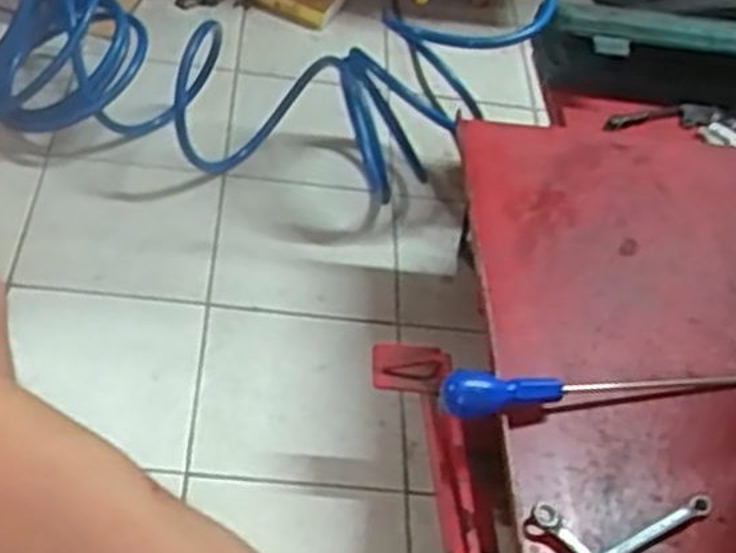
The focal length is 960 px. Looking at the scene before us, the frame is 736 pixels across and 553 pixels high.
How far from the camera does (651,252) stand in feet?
2.784

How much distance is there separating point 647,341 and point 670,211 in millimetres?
165

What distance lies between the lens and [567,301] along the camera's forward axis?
78.7 cm

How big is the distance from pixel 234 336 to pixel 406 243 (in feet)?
0.735

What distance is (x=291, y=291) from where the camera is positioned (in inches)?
39.35

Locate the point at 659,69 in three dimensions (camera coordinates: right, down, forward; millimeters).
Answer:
(288, -205, 965)

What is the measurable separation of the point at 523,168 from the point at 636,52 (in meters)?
0.177

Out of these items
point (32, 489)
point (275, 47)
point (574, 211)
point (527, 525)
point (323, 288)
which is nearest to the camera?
point (32, 489)

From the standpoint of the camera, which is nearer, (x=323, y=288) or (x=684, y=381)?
(x=684, y=381)

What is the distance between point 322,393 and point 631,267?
30.7 centimetres

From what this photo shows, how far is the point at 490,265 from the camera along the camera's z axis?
2.615 ft

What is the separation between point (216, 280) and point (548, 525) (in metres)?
0.474

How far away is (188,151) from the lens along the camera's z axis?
1.077m

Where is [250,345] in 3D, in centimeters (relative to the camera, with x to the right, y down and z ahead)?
(-11.7, 6.9, 94.9)

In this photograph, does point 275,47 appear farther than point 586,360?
Yes

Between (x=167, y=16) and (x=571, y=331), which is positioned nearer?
(x=571, y=331)

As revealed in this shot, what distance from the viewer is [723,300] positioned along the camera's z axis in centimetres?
82.6

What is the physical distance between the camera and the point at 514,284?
2.600 feet

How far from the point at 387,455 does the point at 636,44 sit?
0.465 m

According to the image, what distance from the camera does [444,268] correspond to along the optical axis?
104.1cm

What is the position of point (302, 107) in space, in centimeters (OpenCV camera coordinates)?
(-8.1, -20.7, 117.4)

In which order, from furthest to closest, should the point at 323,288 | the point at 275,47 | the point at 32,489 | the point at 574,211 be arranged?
the point at 275,47 → the point at 323,288 → the point at 574,211 → the point at 32,489

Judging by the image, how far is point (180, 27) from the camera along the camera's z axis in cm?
130.5
